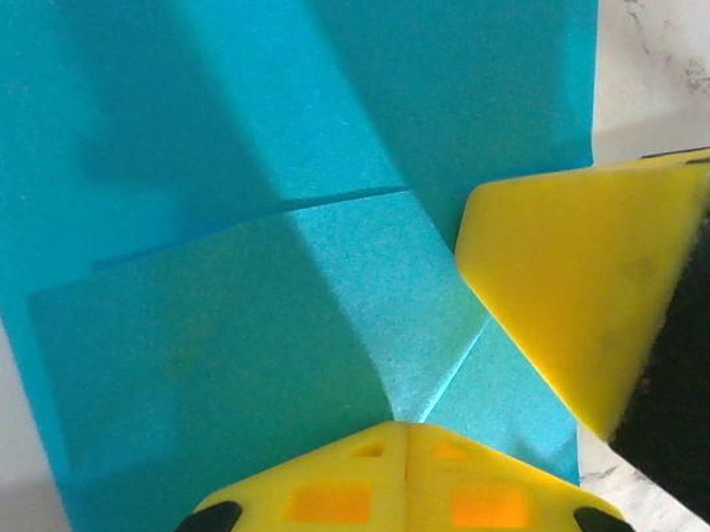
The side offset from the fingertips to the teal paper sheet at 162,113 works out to 2.9 centimeters to the left.
